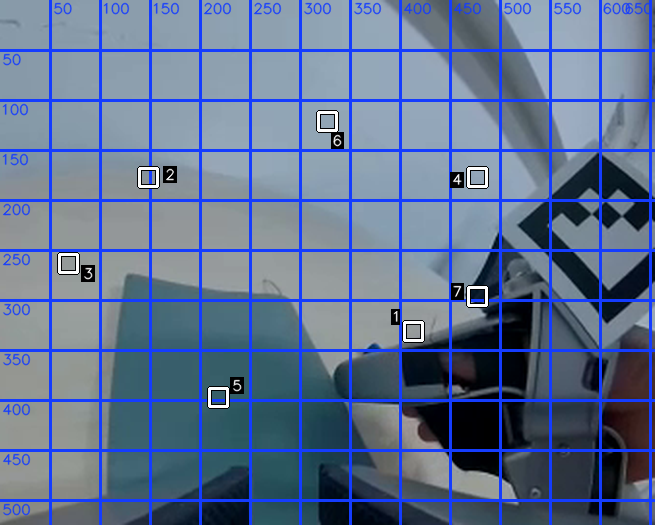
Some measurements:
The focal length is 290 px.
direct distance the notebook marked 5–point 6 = 790 millimetres
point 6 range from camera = 793 millimetres
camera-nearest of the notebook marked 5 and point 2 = the notebook marked 5
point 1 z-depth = 383 millimetres
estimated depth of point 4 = 1288 millimetres
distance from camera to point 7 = 1253 millimetres
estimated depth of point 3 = 204 millimetres
